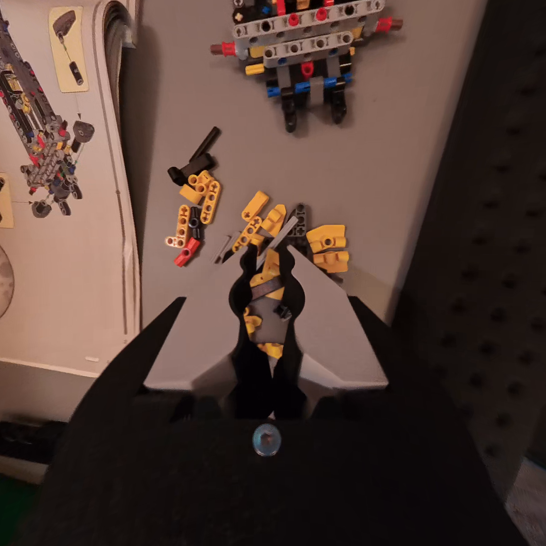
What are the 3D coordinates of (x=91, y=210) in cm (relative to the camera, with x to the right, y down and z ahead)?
(-13.7, -4.7, 17.6)

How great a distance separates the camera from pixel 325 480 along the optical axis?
1.72 inches

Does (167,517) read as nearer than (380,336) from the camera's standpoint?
Yes

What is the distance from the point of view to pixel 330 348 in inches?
2.92

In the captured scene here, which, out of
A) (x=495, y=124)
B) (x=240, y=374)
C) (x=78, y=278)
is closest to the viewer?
(x=240, y=374)

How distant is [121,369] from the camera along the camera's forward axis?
67 mm

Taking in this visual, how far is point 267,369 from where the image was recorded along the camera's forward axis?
17.8cm

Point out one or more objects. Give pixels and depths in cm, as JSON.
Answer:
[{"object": "half-built model", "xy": [309, 51], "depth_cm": 14.6}, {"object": "thin grey rod", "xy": [278, 237], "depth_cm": 16.2}]

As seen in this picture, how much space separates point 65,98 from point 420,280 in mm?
264

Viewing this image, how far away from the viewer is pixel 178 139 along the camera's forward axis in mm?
174

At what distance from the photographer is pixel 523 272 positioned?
0.143 metres

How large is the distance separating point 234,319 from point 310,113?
0.156 meters

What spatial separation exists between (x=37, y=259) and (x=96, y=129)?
0.113 m

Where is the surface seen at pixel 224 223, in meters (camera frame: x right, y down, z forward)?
(-0.036, -0.037, 0.177)

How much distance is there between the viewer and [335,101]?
15.2 cm

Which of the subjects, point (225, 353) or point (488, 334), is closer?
point (225, 353)

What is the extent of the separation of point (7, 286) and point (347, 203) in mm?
278

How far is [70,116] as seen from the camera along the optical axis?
0.160 meters
